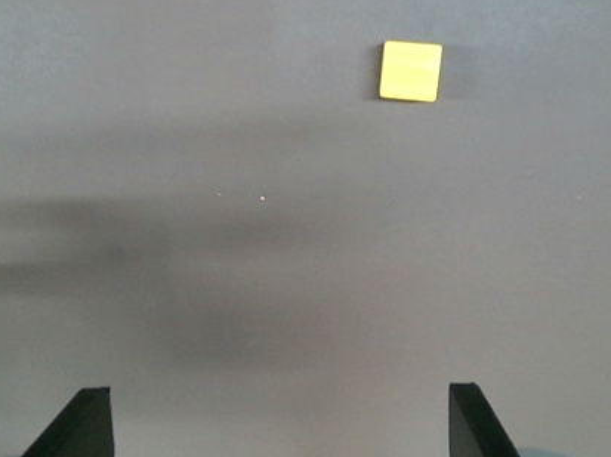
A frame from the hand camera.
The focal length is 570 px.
Shift needed to aim at the yellow block seen at (409, 62), excluding any forward motion? Answer in a sentence.
=> Getting the TCP in line with the yellow block seen at (409, 62) takes 9.3cm to the right and 12.9cm up.
Could you estimate how far the yellow block seen at (409, 62) is from the camera? Answer in a sentence.
=> Looking through the camera, the yellow block seen at (409, 62) is about 50.2cm away.
